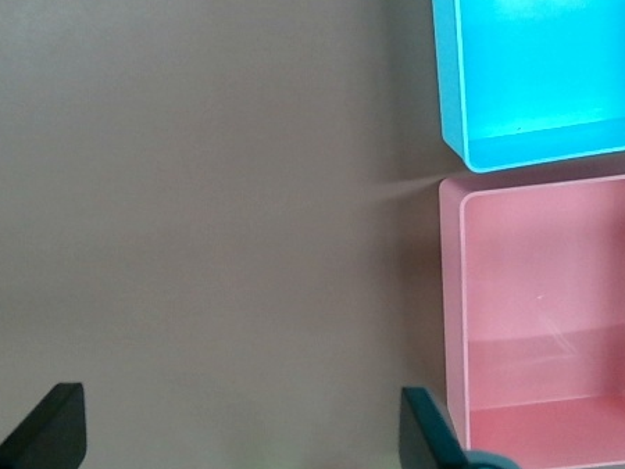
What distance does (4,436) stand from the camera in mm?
665

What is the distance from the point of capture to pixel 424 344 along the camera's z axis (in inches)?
26.07

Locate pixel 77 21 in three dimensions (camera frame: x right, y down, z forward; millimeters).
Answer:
(-238, -215, 517)

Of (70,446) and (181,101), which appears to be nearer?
(70,446)

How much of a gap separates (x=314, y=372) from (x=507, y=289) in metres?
0.249

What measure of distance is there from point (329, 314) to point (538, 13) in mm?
394

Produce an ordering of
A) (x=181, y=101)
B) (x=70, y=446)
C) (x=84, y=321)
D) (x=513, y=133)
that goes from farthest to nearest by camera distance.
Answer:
(x=84, y=321)
(x=513, y=133)
(x=181, y=101)
(x=70, y=446)

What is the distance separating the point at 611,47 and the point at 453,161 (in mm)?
197

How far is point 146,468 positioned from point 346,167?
0.463 metres

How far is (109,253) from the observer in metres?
0.597

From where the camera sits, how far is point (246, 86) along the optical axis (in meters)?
0.550

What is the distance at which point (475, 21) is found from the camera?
54.4 centimetres

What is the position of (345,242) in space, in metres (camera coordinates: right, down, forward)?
(0.036, 0.008, 0.613)

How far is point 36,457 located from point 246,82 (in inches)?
18.74

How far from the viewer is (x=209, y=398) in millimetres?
667

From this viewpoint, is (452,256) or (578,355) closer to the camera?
(452,256)

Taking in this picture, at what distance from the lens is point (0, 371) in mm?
636

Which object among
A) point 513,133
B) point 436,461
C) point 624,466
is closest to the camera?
point 436,461

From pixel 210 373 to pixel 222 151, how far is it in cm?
27.3

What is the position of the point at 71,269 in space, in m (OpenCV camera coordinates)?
(-0.275, 0.040, 0.601)

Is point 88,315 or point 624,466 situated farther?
point 624,466

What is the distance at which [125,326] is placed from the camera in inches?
24.73

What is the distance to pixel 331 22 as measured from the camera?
535 millimetres
